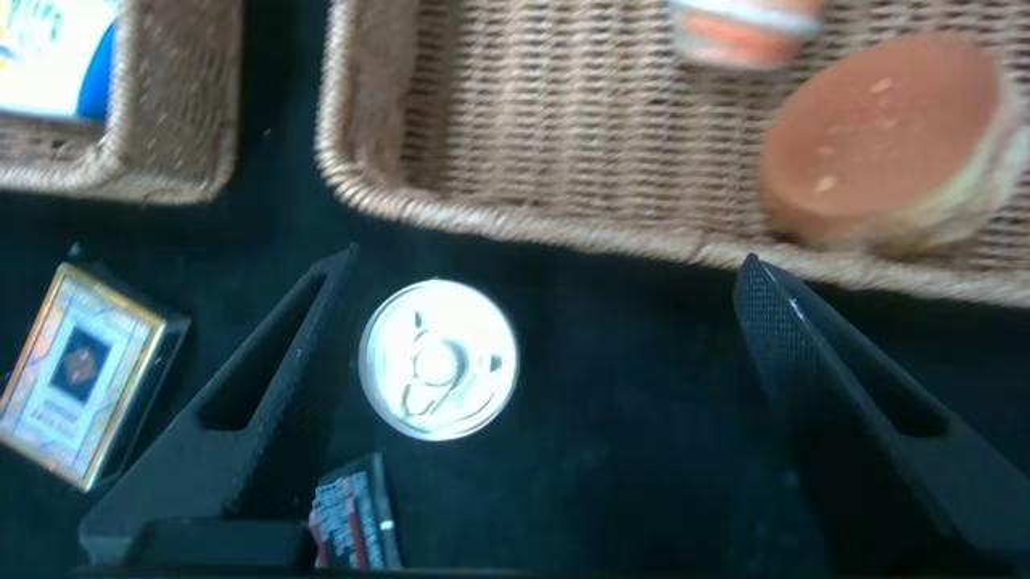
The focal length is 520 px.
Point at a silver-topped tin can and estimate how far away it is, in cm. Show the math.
Pixel: (435, 361)
Edges: (382, 304), (495, 416)
Apparent span = √((495 - 382)² + (416 - 304)²) = 159 px
Physical span ≈ 6.6 cm
Depth = focal length × physical span / apparent span = 520 × 6.6 / 159 = 21.6 cm
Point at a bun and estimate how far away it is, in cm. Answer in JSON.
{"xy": [894, 143], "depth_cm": 16.7}
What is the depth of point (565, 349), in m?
0.246
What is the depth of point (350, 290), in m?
0.120
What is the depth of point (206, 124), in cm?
23.4
